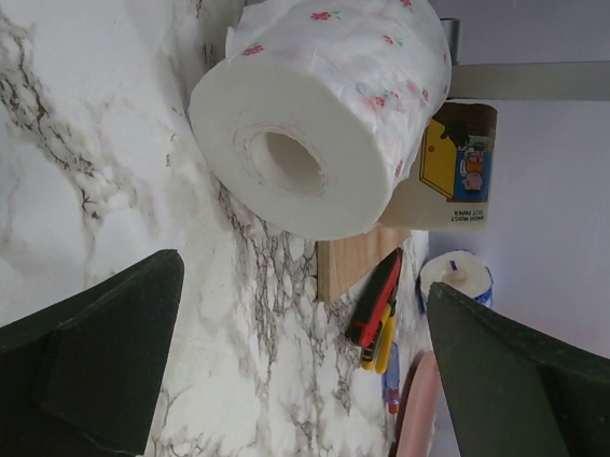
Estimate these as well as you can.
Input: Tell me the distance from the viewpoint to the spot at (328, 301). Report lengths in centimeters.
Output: 37.5 cm from the camera.
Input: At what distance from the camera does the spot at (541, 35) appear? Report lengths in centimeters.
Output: I'd estimate 49.1 cm.
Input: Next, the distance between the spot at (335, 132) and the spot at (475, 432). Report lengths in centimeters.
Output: ~12.6 cm
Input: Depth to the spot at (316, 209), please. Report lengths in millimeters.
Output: Maybe 227 mm.
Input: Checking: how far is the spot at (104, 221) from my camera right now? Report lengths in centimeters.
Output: 19.3 cm from the camera.
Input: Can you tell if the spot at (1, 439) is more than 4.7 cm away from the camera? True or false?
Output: True
